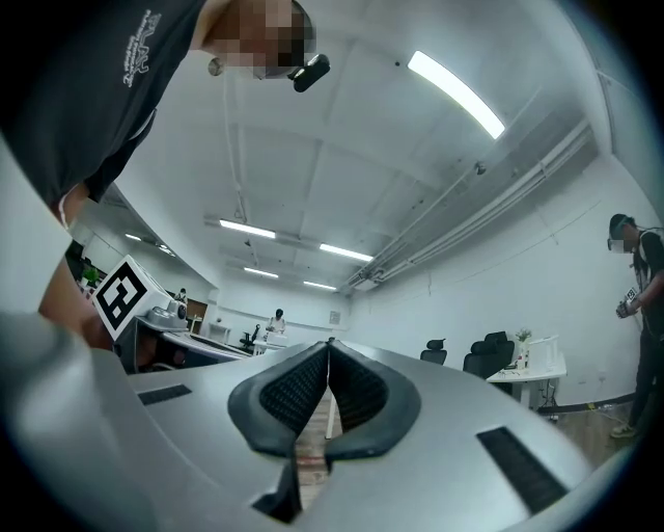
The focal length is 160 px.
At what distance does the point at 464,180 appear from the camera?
6.325 ft

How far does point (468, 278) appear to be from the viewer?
2.19 metres

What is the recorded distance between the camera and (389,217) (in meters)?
3.39

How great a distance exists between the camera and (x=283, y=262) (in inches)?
219.30

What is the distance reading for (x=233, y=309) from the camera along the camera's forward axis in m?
5.36

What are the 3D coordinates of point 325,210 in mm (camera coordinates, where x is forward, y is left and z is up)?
(3445, 97, 1244)

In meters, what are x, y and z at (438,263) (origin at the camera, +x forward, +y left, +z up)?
(2.952, -2.330, 0.034)

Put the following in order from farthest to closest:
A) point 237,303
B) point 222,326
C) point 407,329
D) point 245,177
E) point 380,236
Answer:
point 237,303, point 222,326, point 380,236, point 407,329, point 245,177

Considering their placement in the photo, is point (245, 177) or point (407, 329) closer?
point (245, 177)

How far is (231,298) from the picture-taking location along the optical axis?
5470 millimetres

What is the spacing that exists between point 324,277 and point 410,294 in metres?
3.33

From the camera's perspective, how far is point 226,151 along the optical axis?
2.19 metres

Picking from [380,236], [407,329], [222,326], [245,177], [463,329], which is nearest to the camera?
[463,329]

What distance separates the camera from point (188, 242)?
336.9cm

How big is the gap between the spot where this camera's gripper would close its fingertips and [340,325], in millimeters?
6517

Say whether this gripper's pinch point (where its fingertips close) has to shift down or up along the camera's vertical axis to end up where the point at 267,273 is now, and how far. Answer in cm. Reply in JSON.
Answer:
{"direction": "down", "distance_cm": 24.8}

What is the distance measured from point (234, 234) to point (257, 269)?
1494mm

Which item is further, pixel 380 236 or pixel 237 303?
pixel 237 303

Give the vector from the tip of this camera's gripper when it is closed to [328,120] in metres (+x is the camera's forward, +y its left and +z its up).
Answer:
(1.731, 0.010, 2.216)

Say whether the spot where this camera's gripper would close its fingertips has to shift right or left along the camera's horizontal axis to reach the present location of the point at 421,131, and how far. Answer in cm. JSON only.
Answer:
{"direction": "right", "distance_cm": 140.2}

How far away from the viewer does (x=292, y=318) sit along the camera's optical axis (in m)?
5.81

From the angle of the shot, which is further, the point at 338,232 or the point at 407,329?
the point at 338,232

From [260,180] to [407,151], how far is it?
279.1cm

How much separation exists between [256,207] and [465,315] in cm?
487.9

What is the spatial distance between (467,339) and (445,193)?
2.30 m

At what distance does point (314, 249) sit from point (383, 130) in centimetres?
323.4

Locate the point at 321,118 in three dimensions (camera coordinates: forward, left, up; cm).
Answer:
(183.2, 12.5, 218.3)
